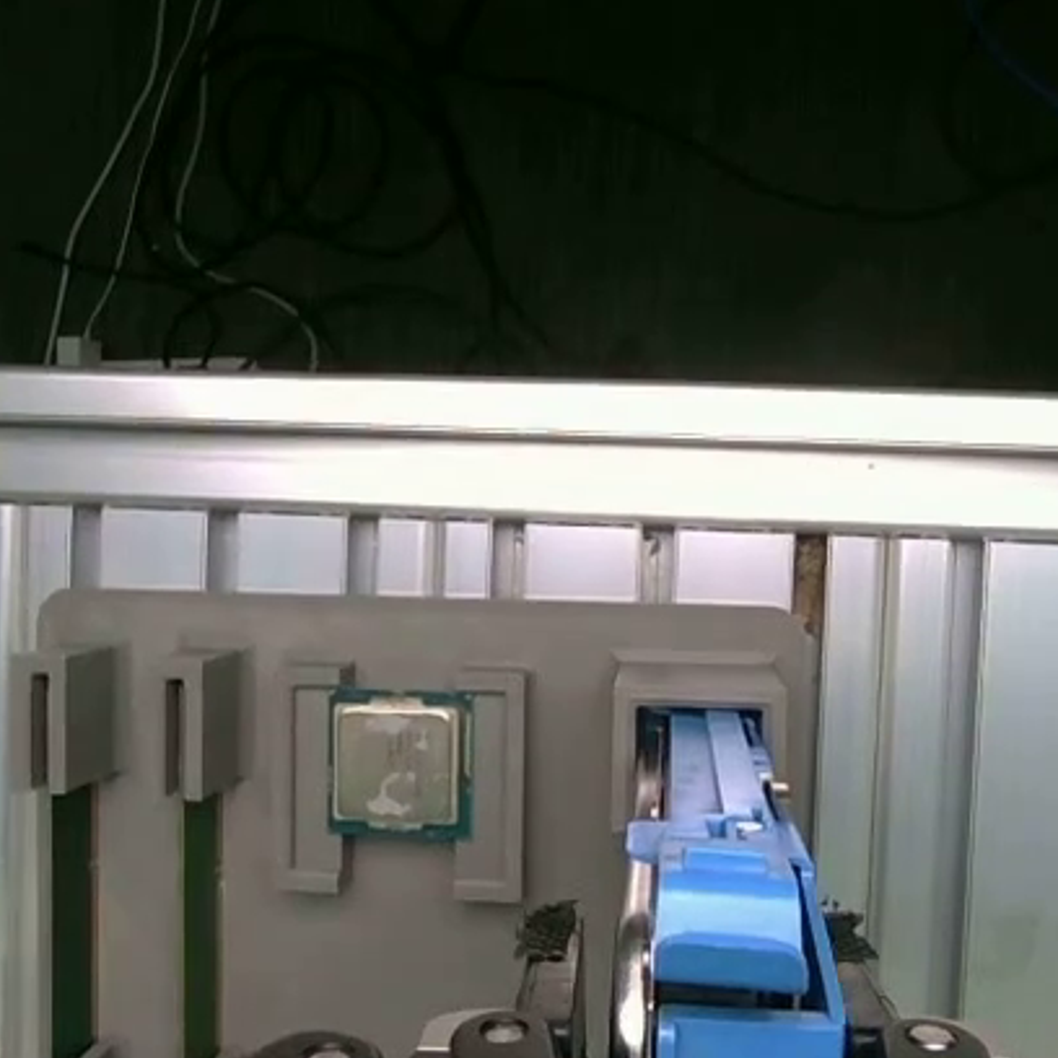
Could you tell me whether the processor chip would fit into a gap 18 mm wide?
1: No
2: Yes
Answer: 1
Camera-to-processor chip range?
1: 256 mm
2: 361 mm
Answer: 1
